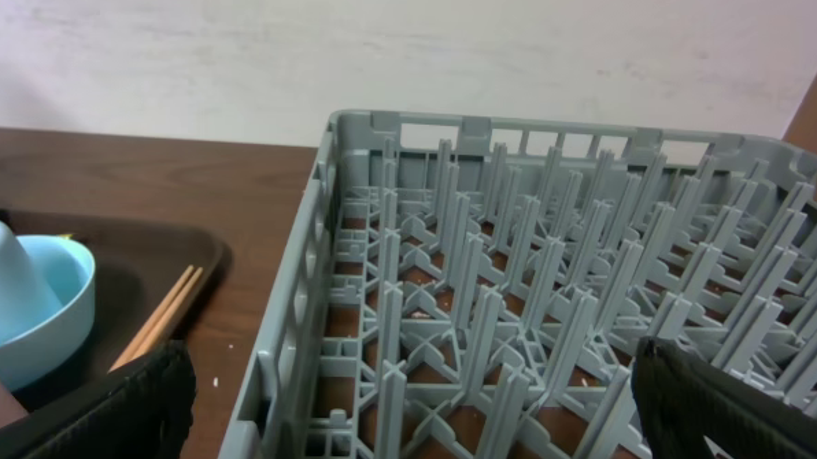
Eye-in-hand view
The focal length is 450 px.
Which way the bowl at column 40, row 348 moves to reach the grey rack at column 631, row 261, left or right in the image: right.
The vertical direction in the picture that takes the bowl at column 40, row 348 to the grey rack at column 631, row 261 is up.
